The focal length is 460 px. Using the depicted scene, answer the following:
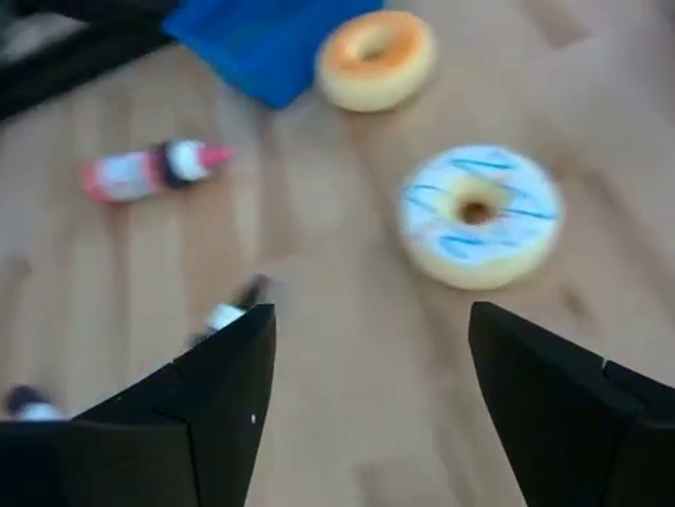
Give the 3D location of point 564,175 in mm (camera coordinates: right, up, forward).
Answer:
(128, 44, 258)

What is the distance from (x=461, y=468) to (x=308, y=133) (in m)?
0.237

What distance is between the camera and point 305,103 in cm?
34.9

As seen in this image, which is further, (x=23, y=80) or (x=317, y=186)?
(x=23, y=80)

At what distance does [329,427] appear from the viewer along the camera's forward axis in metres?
0.234

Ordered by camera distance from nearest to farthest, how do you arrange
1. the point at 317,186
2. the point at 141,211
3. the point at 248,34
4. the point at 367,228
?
the point at 367,228 → the point at 317,186 → the point at 141,211 → the point at 248,34

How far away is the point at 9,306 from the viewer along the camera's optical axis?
1.138ft

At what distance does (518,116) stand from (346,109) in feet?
0.386

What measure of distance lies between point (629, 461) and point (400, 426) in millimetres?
177

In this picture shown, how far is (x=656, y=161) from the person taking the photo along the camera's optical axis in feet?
0.804

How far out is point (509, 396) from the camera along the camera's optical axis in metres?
0.087

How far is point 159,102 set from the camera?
408 millimetres

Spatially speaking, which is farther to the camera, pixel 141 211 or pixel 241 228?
pixel 141 211

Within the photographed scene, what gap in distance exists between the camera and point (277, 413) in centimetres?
24.6

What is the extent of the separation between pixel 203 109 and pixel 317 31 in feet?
0.392

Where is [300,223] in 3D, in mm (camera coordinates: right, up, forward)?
(-24, 20, 299)

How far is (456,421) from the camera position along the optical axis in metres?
0.218

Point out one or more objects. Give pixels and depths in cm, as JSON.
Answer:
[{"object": "striped doughnut", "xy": [478, 216], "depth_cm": 24.5}]
